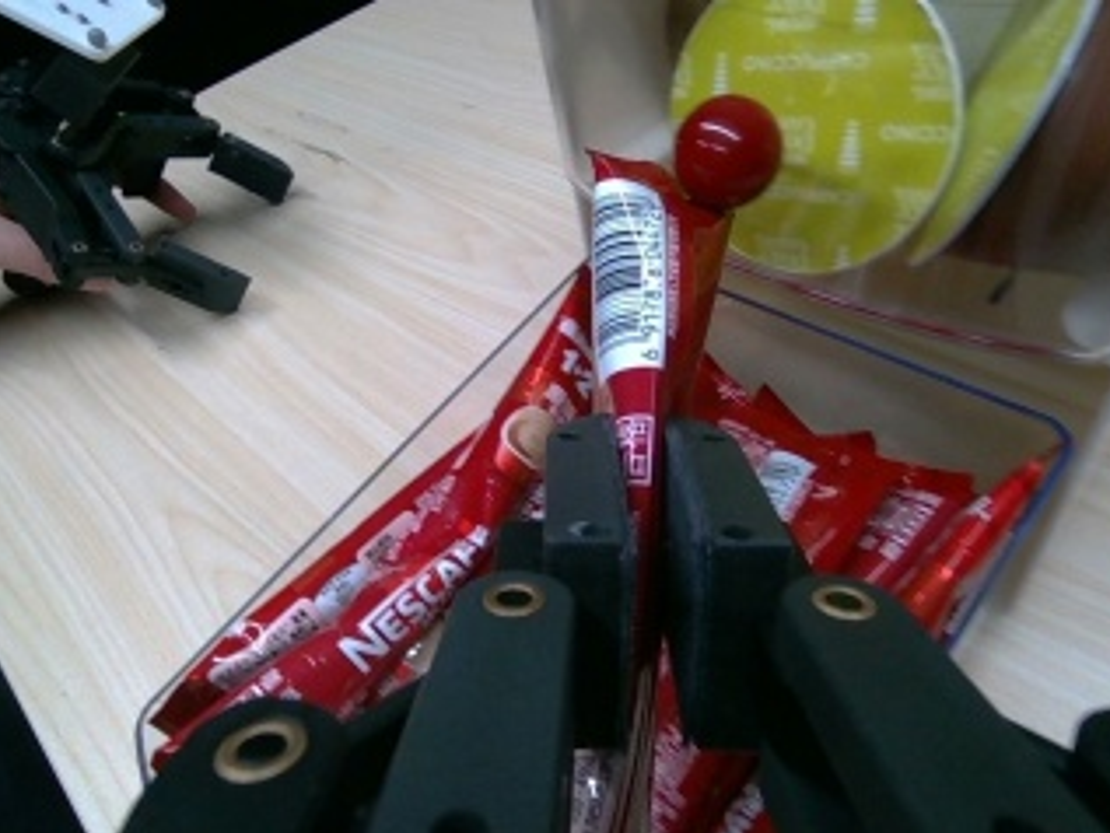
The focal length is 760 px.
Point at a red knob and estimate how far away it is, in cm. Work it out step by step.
Position in the image: (726, 148)
Endpoints: (689, 115), (761, 187)
Size in pixels = √((761 - 689)² + (187 - 115)²) = 102 px
True size ≈ 1.6 cm
Distance = focal length · true size / size in pixels = 760 · 1.6 / 102 = 11.9 cm
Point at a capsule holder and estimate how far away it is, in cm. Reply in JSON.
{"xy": [1083, 211], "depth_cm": 11.0}
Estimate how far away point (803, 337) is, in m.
0.175
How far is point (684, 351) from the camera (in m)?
0.107
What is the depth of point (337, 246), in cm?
38.2
